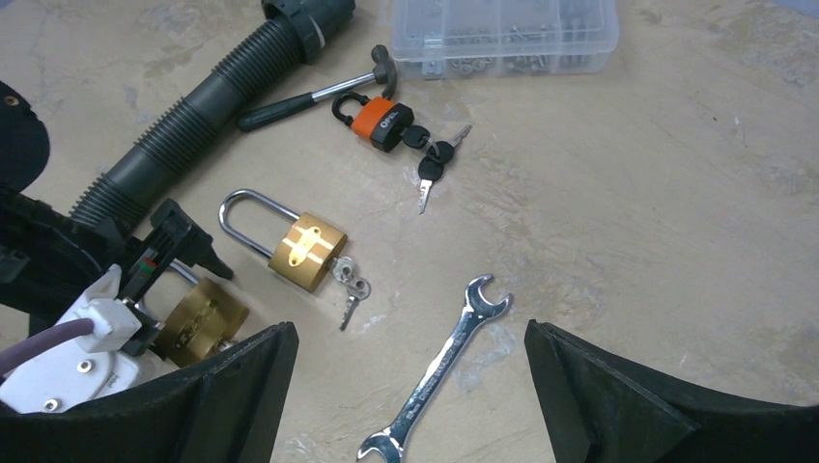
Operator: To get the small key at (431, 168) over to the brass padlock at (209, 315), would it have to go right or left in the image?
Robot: left
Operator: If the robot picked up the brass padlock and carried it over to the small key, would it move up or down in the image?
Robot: up
